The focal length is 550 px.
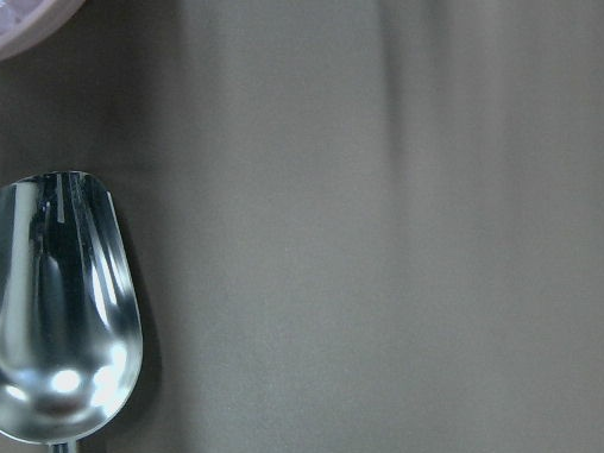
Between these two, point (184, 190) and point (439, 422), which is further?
point (439, 422)

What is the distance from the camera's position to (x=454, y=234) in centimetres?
33.8

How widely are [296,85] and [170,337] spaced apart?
0.17 metres

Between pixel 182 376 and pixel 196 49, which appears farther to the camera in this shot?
pixel 182 376

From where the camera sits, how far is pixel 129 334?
312 millimetres

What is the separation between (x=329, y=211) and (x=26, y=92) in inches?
7.44

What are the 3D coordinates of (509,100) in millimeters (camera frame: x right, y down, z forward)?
(125, -76, 329)

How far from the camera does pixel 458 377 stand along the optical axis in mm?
351

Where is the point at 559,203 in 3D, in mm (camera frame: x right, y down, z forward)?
(159, -14, 339)

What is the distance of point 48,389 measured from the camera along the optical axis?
0.994 feet

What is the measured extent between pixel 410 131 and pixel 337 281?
10.1 cm

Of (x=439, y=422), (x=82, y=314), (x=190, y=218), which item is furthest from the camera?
(x=439, y=422)

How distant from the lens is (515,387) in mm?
353

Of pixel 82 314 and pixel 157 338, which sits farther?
pixel 157 338

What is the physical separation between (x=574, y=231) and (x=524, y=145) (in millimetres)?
63

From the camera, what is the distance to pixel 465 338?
34.8 centimetres

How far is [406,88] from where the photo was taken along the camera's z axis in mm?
326

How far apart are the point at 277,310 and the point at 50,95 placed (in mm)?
184

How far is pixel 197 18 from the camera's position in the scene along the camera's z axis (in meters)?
0.32

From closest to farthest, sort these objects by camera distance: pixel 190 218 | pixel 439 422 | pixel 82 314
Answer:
pixel 82 314 → pixel 190 218 → pixel 439 422

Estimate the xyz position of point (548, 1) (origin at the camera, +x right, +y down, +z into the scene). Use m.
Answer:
(0.146, -0.133, 0.323)

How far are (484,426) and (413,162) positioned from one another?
0.580ft

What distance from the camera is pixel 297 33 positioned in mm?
319
